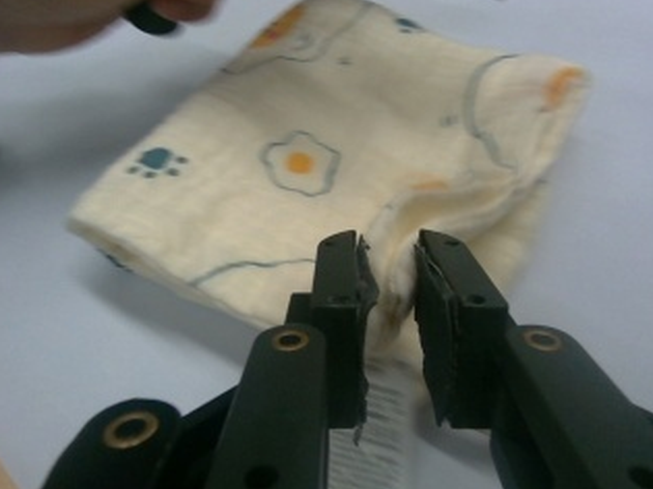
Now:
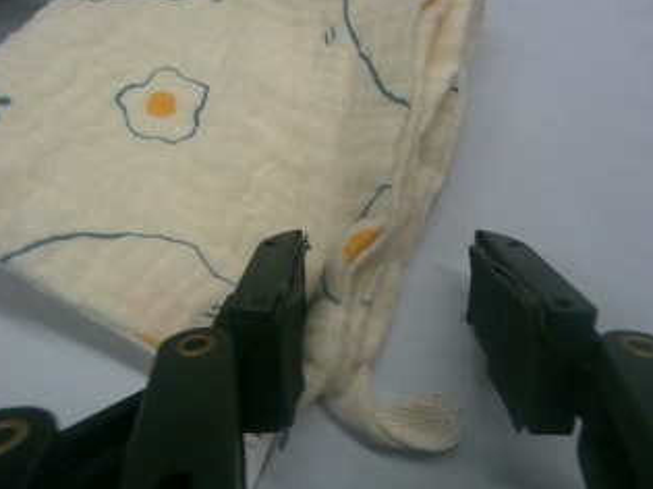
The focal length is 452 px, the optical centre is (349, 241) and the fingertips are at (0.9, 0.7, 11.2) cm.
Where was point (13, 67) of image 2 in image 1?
[185, 132]
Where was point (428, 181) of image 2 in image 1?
[515, 252]
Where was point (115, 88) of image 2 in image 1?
[260, 147]
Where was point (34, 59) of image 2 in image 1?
[199, 124]
